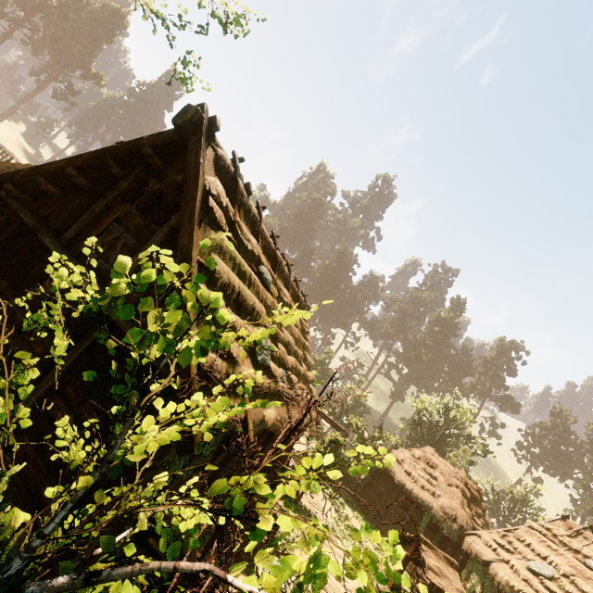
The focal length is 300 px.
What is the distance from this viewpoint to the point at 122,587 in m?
2.21

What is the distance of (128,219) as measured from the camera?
6652mm

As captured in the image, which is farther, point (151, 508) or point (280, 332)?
point (280, 332)

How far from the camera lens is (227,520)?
4.03m

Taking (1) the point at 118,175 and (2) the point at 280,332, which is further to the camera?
(2) the point at 280,332

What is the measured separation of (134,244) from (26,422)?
4.33 meters

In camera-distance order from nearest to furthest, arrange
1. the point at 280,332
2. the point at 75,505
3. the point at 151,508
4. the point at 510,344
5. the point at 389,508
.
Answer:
the point at 151,508
the point at 75,505
the point at 280,332
the point at 389,508
the point at 510,344

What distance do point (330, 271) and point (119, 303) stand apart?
62766 millimetres

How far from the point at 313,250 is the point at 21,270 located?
204ft

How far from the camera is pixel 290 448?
47.9ft

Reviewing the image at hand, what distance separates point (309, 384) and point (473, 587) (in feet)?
43.2

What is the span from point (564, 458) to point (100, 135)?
120072 millimetres

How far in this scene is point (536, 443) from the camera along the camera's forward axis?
172 feet

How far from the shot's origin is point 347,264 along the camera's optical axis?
64312 mm

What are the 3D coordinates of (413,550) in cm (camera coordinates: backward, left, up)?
(-1105, -437, -948)

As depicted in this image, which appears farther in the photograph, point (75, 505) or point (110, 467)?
point (75, 505)

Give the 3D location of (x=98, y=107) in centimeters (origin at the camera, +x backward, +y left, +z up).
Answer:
(-7369, 4916, 4686)

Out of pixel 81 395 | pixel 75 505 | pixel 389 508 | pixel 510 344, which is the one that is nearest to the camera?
pixel 75 505

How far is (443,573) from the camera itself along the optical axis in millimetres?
10633

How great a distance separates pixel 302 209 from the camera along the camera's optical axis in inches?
2702

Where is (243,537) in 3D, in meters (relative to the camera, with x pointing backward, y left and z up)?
(-8.00, 1.44, -6.51)

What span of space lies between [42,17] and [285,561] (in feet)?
266

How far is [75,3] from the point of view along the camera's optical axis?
2112 inches
